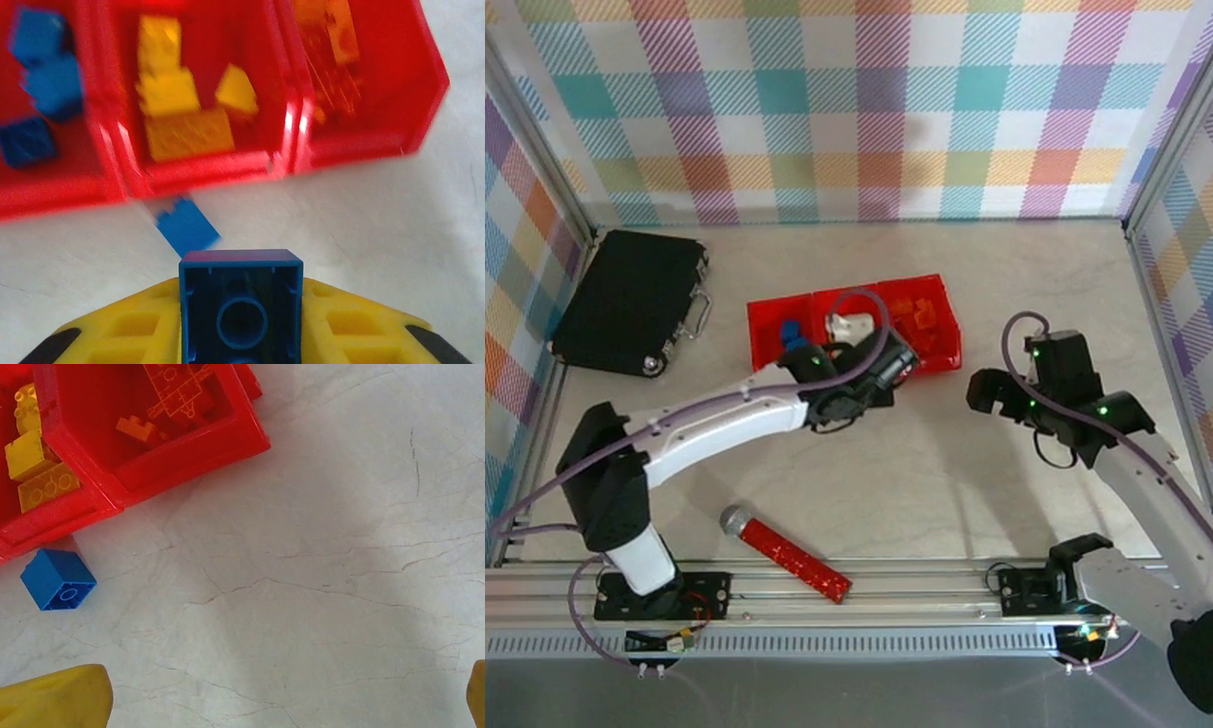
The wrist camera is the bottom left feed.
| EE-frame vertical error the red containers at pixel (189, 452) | up 2.4 centimetres |
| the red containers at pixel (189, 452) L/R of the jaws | left |
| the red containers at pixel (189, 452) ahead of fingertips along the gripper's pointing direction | 16.6 centimetres |
